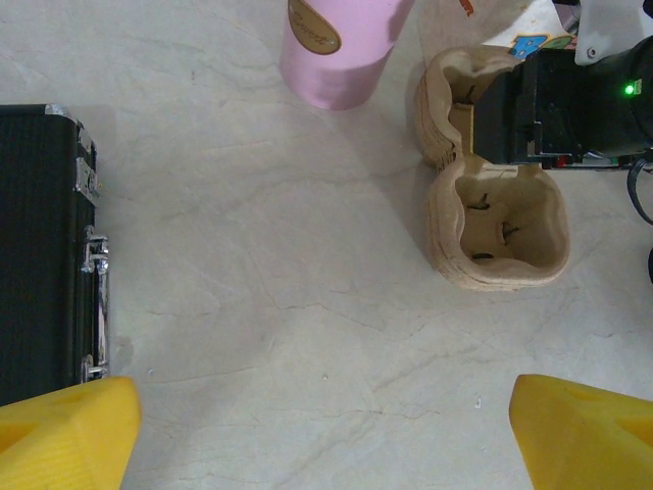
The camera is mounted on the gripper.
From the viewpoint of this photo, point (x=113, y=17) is 0.394 meters away.
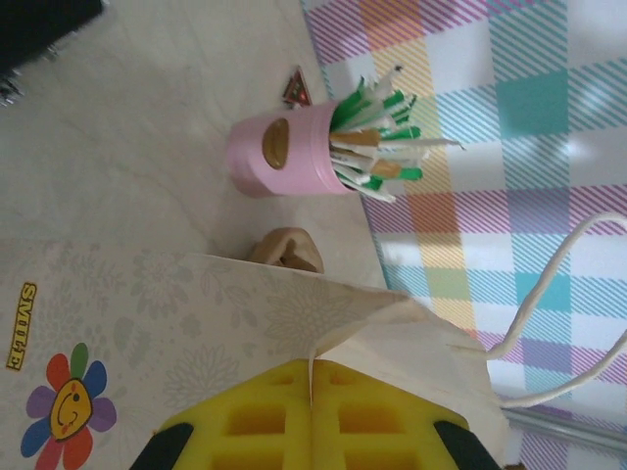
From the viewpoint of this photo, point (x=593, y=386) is 0.773 meters away.
